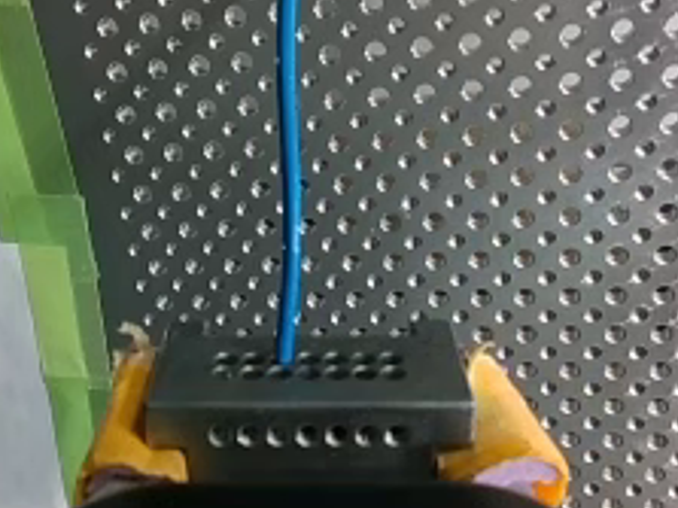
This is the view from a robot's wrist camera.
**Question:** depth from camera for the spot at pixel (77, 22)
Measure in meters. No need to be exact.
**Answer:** About 0.41 m from the camera.

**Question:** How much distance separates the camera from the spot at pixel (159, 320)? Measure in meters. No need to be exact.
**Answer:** The depth is 0.47 m.

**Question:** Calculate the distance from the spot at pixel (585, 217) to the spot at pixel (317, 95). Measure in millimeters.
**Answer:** It's about 131 mm.

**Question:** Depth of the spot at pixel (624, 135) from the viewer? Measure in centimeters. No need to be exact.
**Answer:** The spot at pixel (624, 135) sits about 40 cm away.

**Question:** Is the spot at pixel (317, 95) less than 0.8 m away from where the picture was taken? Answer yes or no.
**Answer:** yes

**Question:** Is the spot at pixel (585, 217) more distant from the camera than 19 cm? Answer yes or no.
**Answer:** yes

